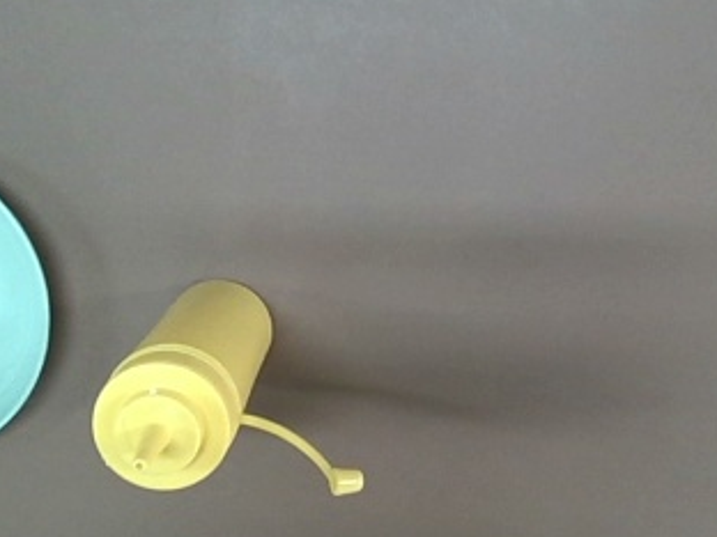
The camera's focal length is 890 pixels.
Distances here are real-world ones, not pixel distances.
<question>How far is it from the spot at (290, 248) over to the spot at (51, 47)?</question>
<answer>The distance is about 18.2 cm.</answer>
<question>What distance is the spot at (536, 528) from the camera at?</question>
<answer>Estimated at 57.8 cm.</answer>
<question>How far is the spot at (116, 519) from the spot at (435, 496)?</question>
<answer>I'd say 21.1 cm.</answer>
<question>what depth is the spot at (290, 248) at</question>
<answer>Close to 54.8 cm.</answer>
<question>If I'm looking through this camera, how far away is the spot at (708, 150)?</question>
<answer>The depth is 52.0 cm.</answer>
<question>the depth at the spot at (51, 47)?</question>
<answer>It's 53.2 cm away.</answer>
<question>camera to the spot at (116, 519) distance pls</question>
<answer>Looks like 59.5 cm.</answer>
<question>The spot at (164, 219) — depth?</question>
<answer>I'd say 55.0 cm.</answer>
